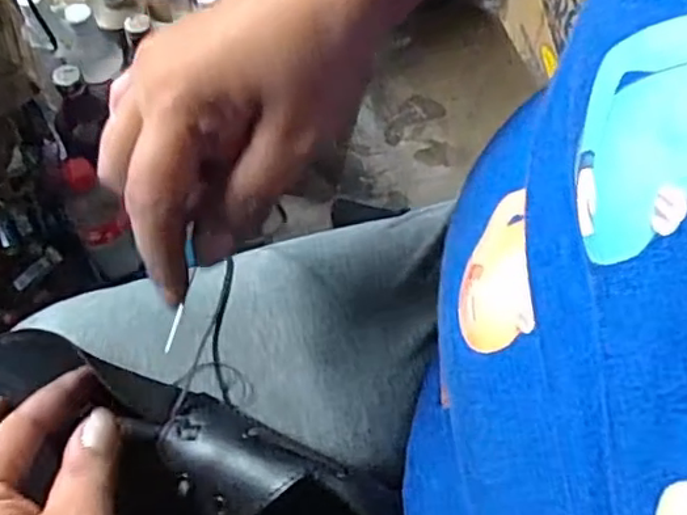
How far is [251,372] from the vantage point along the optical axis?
0.31m

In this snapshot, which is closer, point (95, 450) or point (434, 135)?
point (95, 450)

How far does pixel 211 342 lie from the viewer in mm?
319

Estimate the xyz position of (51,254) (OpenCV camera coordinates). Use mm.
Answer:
(-308, -3, 751)

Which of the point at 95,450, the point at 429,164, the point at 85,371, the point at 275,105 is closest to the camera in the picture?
the point at 275,105

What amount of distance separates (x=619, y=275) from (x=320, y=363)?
17.4 centimetres

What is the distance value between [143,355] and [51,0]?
79.0 cm

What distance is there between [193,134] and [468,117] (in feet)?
2.52

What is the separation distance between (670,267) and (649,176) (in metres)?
0.02

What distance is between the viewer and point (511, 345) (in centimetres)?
21.3

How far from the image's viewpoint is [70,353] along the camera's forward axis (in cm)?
30.3

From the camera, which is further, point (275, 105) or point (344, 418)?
point (344, 418)

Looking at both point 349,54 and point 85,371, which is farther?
point 85,371

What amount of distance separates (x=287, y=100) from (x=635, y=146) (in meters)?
0.11

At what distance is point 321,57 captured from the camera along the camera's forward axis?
9.60 inches

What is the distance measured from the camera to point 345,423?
1.025 ft

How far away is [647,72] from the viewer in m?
0.17

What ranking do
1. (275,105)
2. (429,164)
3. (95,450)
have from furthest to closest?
(429,164), (95,450), (275,105)

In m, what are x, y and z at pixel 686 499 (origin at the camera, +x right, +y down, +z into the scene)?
(0.065, 0.046, 0.145)

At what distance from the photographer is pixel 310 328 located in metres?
0.32

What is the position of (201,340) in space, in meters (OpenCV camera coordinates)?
(-0.063, 0.037, 0.319)

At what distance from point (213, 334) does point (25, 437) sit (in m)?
0.09

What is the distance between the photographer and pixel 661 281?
0.508 ft
